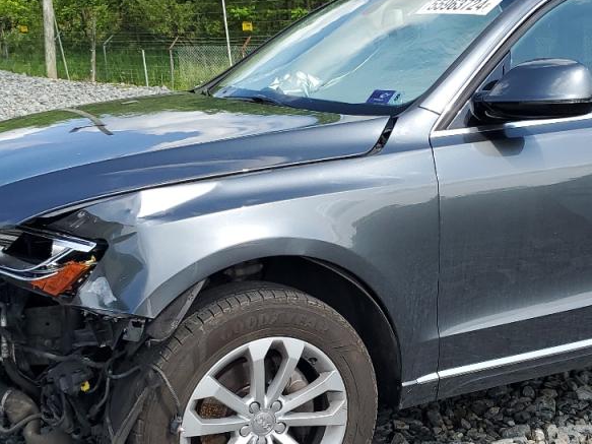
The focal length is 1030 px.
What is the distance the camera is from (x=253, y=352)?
3.16 metres

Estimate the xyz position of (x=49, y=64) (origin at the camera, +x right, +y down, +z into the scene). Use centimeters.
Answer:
(-641, -411, 2755)

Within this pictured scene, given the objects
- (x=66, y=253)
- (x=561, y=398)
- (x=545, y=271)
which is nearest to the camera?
(x=66, y=253)

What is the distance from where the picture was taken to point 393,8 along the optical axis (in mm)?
4315

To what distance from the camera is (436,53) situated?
149 inches

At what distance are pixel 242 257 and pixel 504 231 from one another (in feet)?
3.28

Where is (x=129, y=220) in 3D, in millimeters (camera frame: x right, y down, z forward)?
(-479, -3, 3031)

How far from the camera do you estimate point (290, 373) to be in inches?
128

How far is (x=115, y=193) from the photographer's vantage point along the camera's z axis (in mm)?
3084

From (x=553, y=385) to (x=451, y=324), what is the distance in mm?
1321

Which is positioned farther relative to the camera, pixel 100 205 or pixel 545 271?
pixel 545 271

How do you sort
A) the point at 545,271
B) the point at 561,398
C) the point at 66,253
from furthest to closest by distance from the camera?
the point at 561,398, the point at 545,271, the point at 66,253

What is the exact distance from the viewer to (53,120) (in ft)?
13.3

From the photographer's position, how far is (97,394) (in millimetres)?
3231

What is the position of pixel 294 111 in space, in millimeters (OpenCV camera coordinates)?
(-1, -406, 3802)

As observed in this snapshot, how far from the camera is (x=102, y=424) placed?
321 cm

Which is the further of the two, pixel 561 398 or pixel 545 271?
pixel 561 398

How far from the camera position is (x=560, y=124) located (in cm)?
372

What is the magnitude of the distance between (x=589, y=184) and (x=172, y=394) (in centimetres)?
170

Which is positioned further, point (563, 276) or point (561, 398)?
point (561, 398)

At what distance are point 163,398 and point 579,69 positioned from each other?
172cm

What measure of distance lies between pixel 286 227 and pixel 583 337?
1.37 meters

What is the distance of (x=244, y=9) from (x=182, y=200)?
3051 cm
